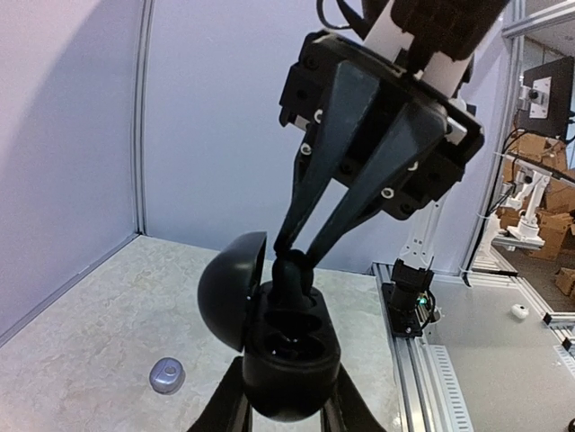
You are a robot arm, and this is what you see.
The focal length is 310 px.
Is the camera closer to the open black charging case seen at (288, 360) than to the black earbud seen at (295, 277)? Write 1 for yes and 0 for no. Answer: 1
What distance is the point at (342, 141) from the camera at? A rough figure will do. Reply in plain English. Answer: 105 mm from the camera.
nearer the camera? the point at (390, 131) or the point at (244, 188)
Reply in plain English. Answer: That's the point at (390, 131).
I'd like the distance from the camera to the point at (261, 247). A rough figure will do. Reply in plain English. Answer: Roughly 95 mm.
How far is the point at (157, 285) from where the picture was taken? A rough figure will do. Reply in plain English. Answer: It's about 647 mm away.
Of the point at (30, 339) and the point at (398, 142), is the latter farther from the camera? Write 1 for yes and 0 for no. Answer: 0
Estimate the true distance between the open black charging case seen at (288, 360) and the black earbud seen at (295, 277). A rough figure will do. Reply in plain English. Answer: Roughly 37 mm in a straight line.
